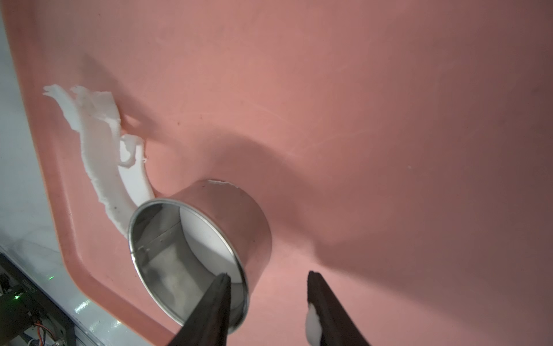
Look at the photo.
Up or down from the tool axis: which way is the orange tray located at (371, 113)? up
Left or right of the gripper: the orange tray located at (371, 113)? right
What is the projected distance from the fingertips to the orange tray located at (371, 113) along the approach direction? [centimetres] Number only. 2.1
